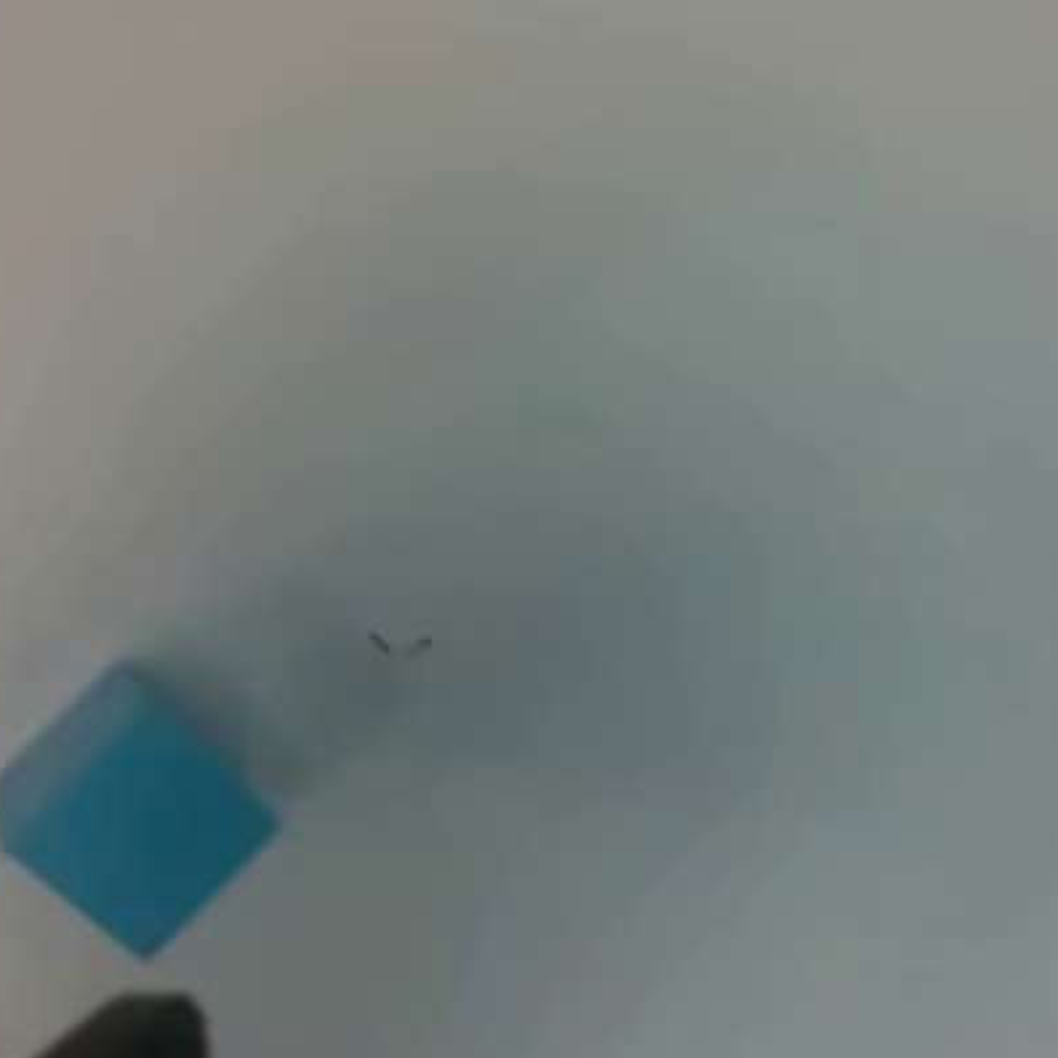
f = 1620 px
- required jaw opening for the blue block: 5.5 cm
